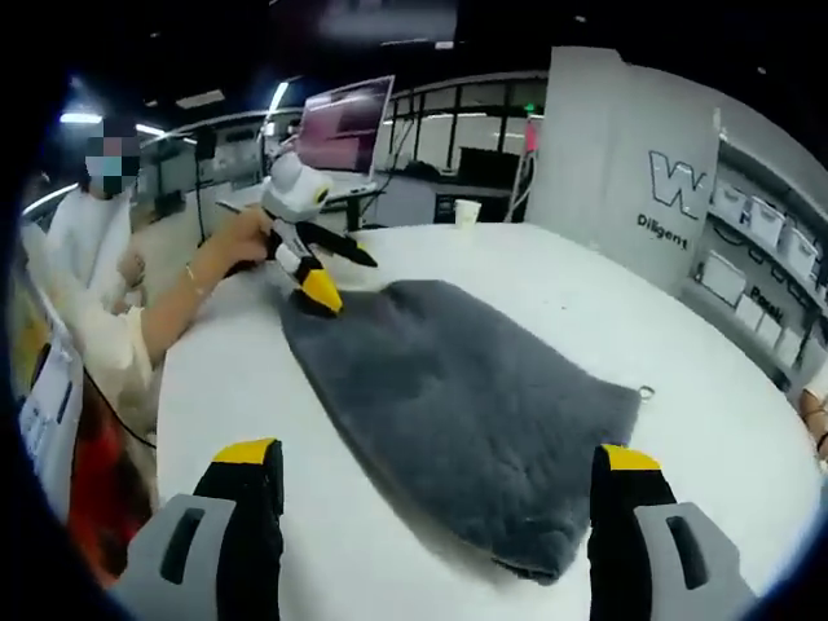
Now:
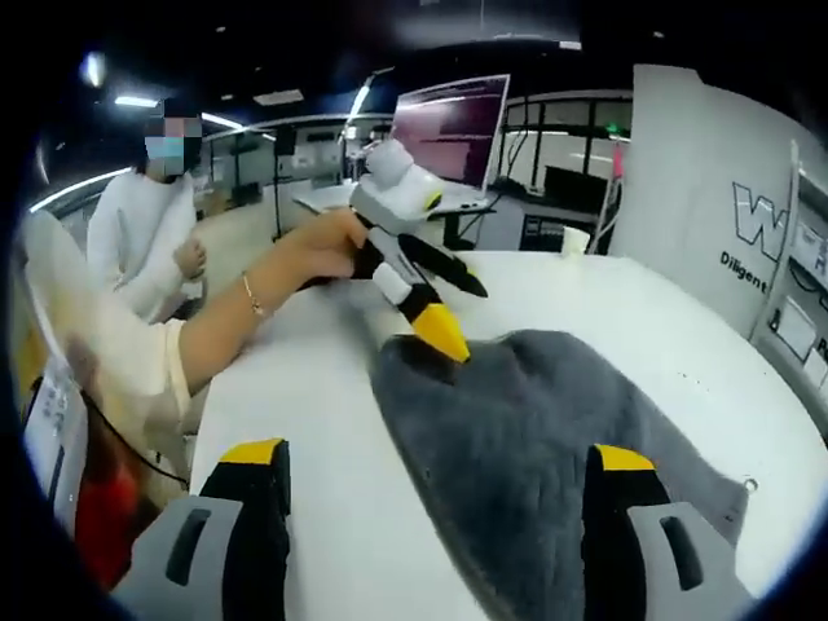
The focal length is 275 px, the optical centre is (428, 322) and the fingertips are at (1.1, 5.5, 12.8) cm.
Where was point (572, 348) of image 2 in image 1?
[440, 290]
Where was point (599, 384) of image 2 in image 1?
[464, 315]
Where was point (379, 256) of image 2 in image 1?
[279, 240]
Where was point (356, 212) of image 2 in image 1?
[265, 209]
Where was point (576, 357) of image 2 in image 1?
[443, 296]
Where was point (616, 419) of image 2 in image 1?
[482, 340]
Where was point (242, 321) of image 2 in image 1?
[187, 302]
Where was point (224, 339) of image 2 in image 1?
[173, 318]
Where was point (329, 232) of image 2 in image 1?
[247, 225]
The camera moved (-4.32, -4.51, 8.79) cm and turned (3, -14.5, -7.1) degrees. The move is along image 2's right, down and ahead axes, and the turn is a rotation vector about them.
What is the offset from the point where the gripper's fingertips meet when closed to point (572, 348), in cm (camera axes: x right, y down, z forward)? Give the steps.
Match in image 1: (440, 290)
Lens distortion: too large to triangulate
Depth ~ 29.4 cm
Right of the camera ~ 17.1 cm
Down from the camera ~ 3.1 cm
Offset = (right, down, depth) - fingertips = (17.1, 3.1, 29.4) - (1.1, 5.5, 12.8) = (16.0, -2.4, 16.6) cm
Between the fingers? no
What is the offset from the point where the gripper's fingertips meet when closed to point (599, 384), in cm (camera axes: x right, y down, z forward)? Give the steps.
Match in image 1: (464, 315)
Lens distortion: too large to triangulate
Depth ~ 24.4 cm
Right of the camera ~ 18.0 cm
Down from the camera ~ 6.5 cm
Offset = (right, down, depth) - fingertips = (18.0, 6.5, 24.4) - (1.1, 5.5, 12.8) = (16.9, 1.0, 11.6) cm
Between the fingers? no
